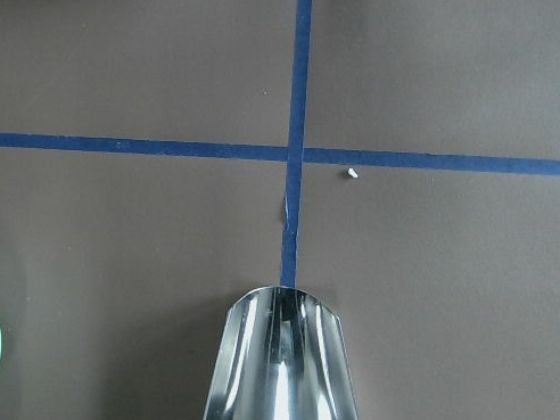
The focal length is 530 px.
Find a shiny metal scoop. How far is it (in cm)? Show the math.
Position in the image: (281, 394)
Edges: (215, 368), (347, 368)
Span in pixels = 347 − 215 = 132 px
Real span ≈ 8.3 cm
Distance from the camera = focal length × real span ÷ span in pixels = 530 × 8.3 ÷ 132 = 33.3 cm
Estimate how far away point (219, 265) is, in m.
0.356
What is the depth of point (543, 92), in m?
0.338
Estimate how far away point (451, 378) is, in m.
0.335
